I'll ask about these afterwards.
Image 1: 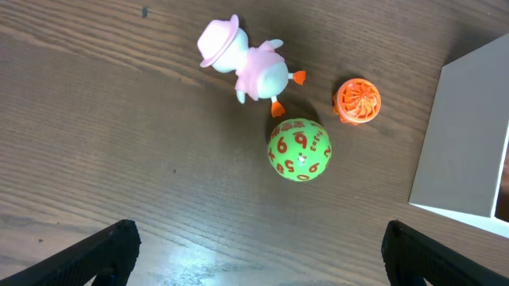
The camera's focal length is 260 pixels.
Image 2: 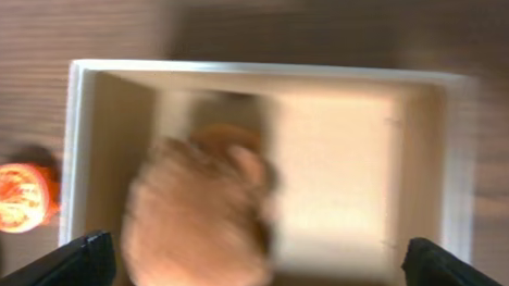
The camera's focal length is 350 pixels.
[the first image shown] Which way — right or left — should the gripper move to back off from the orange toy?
Left

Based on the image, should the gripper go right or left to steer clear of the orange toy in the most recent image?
Right

